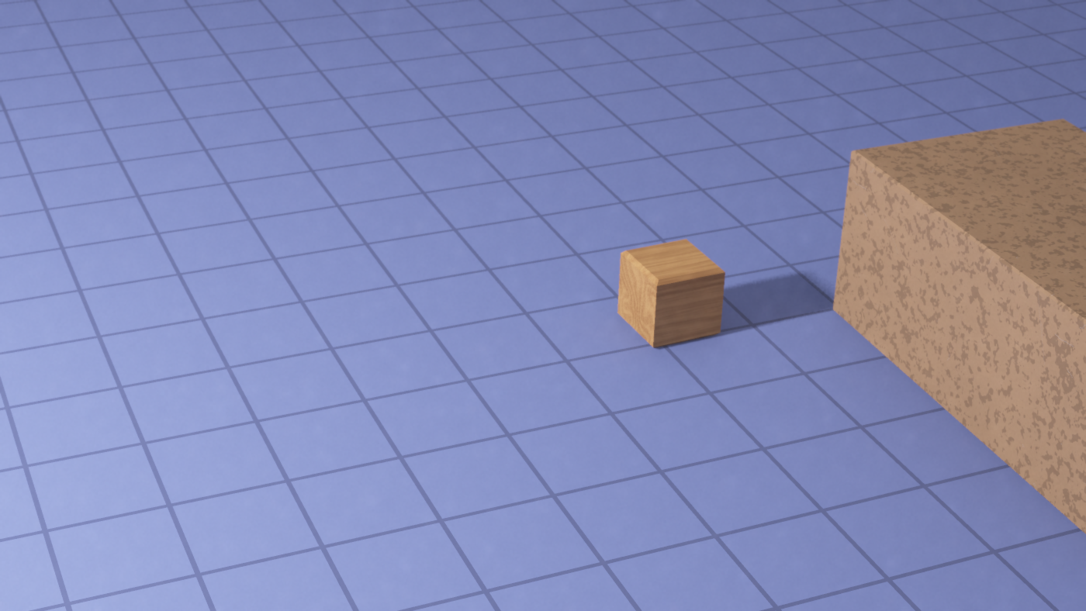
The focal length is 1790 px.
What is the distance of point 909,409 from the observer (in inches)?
23.86

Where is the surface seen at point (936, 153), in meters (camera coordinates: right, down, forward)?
(0.139, -0.054, 0.634)

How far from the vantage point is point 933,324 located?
1.979 feet

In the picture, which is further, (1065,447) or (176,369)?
(176,369)

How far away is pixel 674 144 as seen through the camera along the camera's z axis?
800 mm

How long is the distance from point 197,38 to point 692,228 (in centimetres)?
31.3

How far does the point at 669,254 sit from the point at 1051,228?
0.14 metres

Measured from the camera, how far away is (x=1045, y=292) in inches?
21.38

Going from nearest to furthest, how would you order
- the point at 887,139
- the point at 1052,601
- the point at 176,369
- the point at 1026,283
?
the point at 1052,601, the point at 1026,283, the point at 176,369, the point at 887,139

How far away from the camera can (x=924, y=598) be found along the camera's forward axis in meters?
0.52

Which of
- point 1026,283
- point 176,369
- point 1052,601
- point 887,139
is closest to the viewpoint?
point 1052,601

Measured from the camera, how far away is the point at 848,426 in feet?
1.95

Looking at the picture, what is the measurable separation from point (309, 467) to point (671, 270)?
150mm

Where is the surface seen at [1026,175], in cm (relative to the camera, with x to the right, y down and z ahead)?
(16.7, -4.5, 61.8)

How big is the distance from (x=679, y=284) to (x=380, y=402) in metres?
0.11

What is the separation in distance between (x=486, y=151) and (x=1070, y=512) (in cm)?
33.1

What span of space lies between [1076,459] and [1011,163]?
129 mm

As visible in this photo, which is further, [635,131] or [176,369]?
[635,131]

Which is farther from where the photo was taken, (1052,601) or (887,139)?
(887,139)

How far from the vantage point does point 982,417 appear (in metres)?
0.58

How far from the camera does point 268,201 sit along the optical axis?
73.7 centimetres

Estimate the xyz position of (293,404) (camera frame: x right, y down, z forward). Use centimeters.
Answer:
(-8.3, 3.3, 59.9)

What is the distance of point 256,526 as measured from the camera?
1.763 feet
